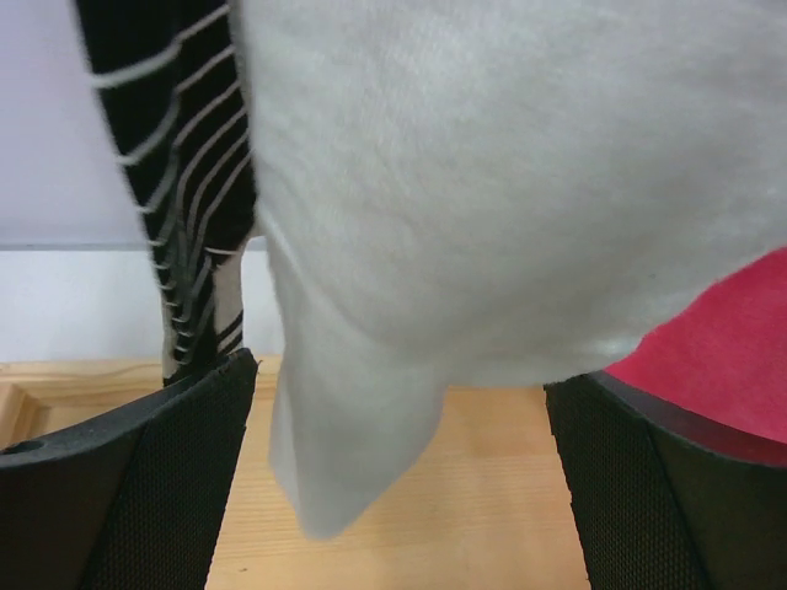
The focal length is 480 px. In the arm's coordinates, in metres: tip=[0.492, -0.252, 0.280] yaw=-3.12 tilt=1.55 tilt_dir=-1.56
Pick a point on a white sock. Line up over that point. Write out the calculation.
White sock: pixel (469, 184)
Spot straight below the gripper: (334, 537)
Error right in the image: about 0.000 m
Error up in the image: about -0.011 m, after correcting for the viewing angle (in raw pixels, the point is above the landing spot)
Image right, in the arm's axes = (cos(yaw), sin(yaw)) = (cos(-3.12), sin(-3.12)) = (-1.000, -0.022)
Image up, in the arm's axes = (-sin(yaw), cos(yaw)) = (0.022, -1.000)
Move = error right * image right + error up * image up = 0.000 * (-1.000, -0.022) + (-0.011) * (0.022, -1.000) = (0.000, 0.011) m
New position = tip + move = (0.492, -0.252) + (0.000, 0.011) = (0.492, -0.241) m
Length of the move = sqrt(0.000^2 + 0.011^2) = 0.011 m
Lined up before the move (within 0.02 m)? 0.011 < 0.02, so yes
